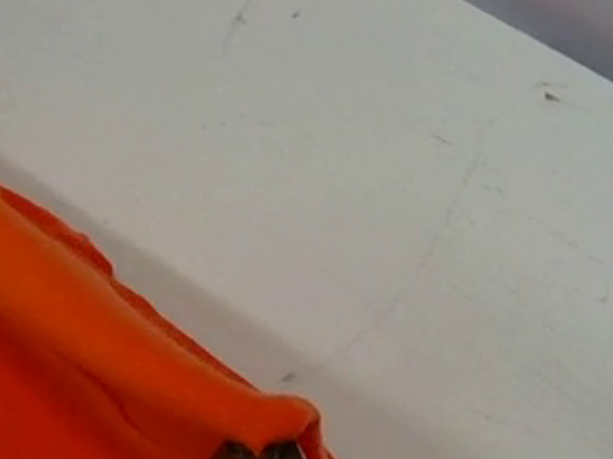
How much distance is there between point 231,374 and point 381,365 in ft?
0.17

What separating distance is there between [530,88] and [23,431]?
0.23 meters

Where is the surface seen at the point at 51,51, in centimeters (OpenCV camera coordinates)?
(-10.9, -7.5, 37.9)

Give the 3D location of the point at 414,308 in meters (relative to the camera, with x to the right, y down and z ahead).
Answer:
(0.038, 0.029, 0.307)

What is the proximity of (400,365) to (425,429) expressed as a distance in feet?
0.08

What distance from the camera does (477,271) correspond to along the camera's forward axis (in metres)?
0.31

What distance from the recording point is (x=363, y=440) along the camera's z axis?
0.919 ft

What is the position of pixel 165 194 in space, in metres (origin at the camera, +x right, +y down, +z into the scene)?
(-0.054, -0.013, 0.337)

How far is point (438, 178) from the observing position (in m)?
0.34

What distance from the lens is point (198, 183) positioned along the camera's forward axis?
33.9 cm

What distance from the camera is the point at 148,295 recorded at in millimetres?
313

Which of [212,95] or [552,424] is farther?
[212,95]

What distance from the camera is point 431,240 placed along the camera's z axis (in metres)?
0.32

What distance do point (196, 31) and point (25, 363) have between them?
0.18 m

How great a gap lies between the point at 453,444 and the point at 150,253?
131mm

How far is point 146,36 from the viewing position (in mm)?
382

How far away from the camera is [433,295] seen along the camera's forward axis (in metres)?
0.31

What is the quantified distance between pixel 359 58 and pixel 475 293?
11.8 centimetres

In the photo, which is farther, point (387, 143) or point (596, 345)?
point (387, 143)

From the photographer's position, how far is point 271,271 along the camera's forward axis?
1.039ft
